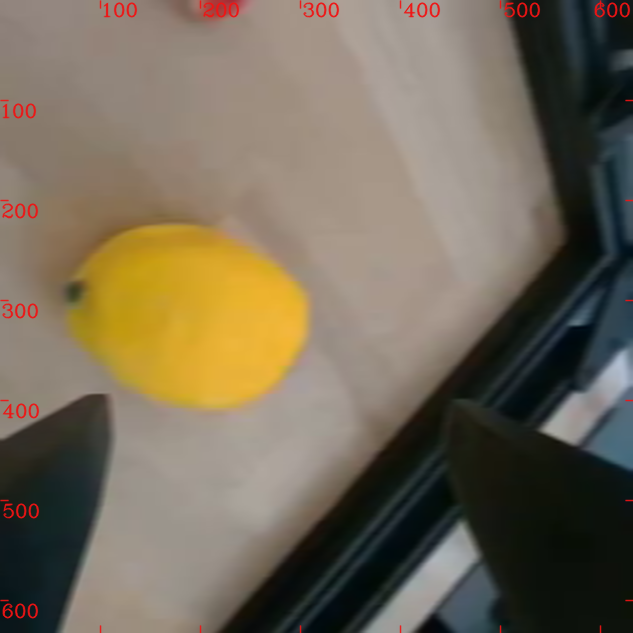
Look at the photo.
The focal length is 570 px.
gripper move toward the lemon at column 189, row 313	left 2.1 cm, up 0.7 cm, forward 3.7 cm
